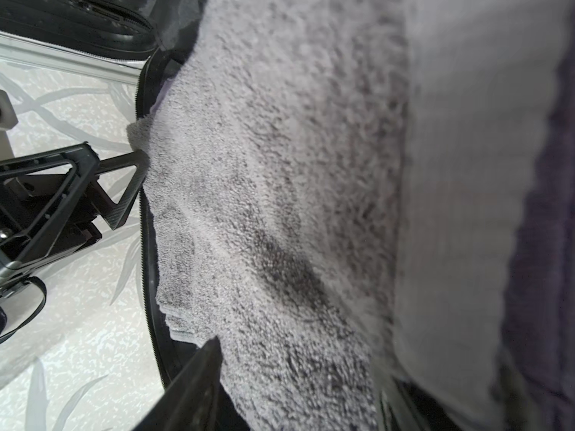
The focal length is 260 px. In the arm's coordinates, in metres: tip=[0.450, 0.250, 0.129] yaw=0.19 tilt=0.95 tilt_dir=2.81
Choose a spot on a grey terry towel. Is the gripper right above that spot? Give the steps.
Grey terry towel: pixel (252, 182)
Where the gripper would land: (318, 336)
Gap right in the picture ≈ -0.028 m
Gap up in the picture ≈ 0.058 m
Picture right, in the arm's axes = (cos(yaw), sin(yaw)) = (cos(0.19), sin(0.19)) = (0.982, 0.189)
Picture up, in the arm's axes = (-sin(yaw), cos(yaw)) = (-0.189, 0.982)
Move = gap right × picture right + gap up × picture up = -0.028 × (0.982, 0.189) + 0.058 × (-0.189, 0.982) = (-0.038, 0.052) m
Target = tip + move = (0.450, 0.250) + (-0.038, 0.052) = (0.412, 0.302) m
Distance to move = √((-0.038)² + 0.052²) = 0.064 m
Lined up (within 0.02 m)? 0.064 ≥ 0.02, so no
